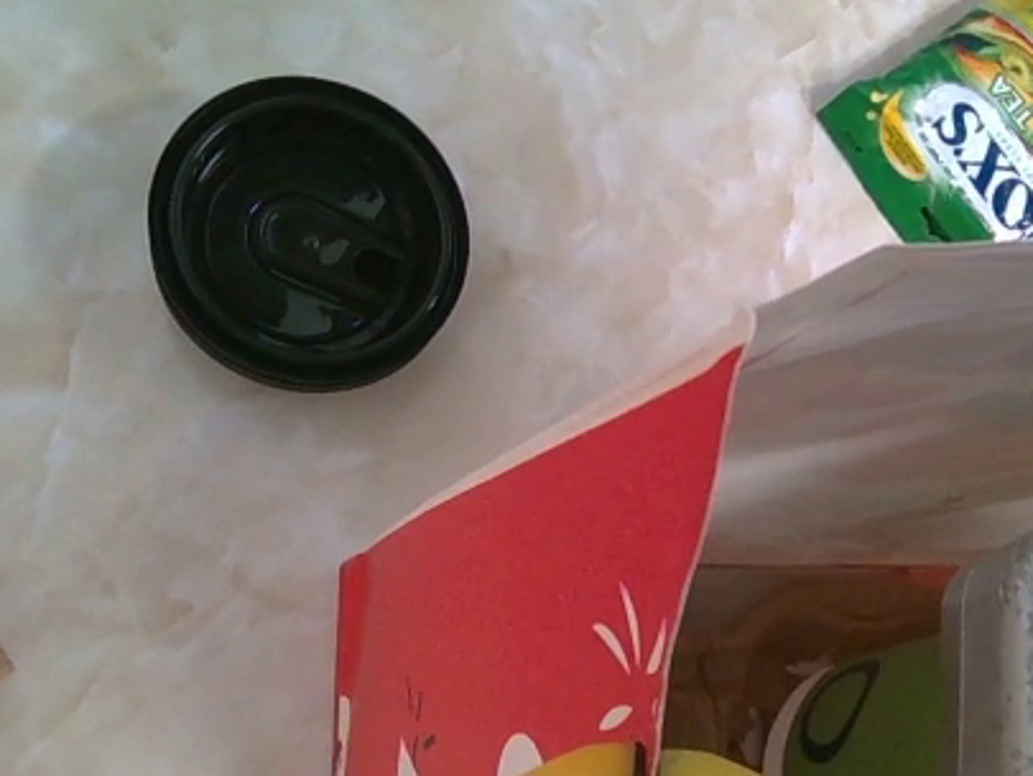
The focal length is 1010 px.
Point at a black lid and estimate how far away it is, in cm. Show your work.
Position in the image: (309, 238)
Endpoints: (151, 233), (468, 233)
Span in the image = 468 − 151 = 317 px
True span ≈ 8.8 cm
Distance = focal length × true span ÷ span in the image = 1010 × 8.8 ÷ 317 = 28.0 cm
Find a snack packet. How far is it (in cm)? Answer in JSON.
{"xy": [1029, 123], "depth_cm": 40.7}
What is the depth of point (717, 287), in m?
0.38
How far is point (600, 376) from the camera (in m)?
0.35
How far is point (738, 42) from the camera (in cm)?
40.2
